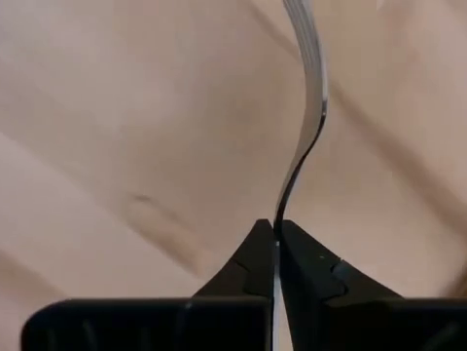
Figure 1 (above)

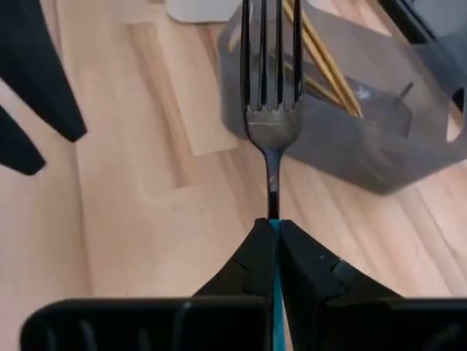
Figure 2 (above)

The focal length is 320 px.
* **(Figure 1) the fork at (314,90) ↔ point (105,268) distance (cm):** 10.5
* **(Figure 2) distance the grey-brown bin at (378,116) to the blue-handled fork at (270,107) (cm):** 24.6
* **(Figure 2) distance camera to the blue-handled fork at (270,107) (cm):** 11.1
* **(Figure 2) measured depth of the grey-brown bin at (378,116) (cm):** 31.3
